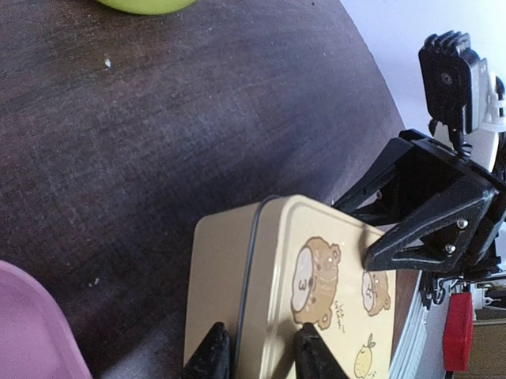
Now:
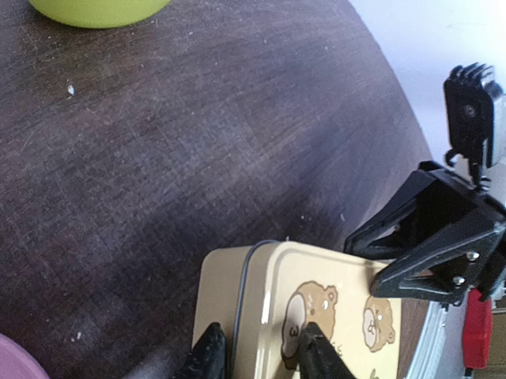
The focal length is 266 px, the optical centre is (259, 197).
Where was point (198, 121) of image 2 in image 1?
[214, 104]
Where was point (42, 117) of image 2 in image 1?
[81, 82]
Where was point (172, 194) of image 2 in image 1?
[191, 162]
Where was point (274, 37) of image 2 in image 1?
[280, 40]
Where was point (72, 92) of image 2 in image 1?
[108, 65]
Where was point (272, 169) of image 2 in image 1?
[274, 152]
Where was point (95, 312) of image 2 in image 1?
[114, 259]
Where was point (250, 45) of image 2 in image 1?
[259, 45]
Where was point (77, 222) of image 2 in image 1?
[107, 175]
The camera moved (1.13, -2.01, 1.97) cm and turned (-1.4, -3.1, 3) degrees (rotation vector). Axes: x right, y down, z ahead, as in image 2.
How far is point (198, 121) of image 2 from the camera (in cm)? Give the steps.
In image 1: (214, 104)
Lens distortion: small
Corrected for the turn = (214, 104) rotated by (1.4, 3.1, -3) degrees = (223, 100)
Shift in x = 223 - 198 = 25 px
Pixels from centre = 223 - 259 = -36 px
Depth = (focal length × move right - pixels from centre × move ahead) / shift = (266 × 1.13 - (-36) × 1.97) / 25 = (300.58 - (-70.92)) / 25 = 371.5 / 25 = 14.9 cm
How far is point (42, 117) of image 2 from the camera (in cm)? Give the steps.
In image 1: (81, 82)
Lens distortion: too large to triangulate
Estimated depth ≈ 9.0 cm
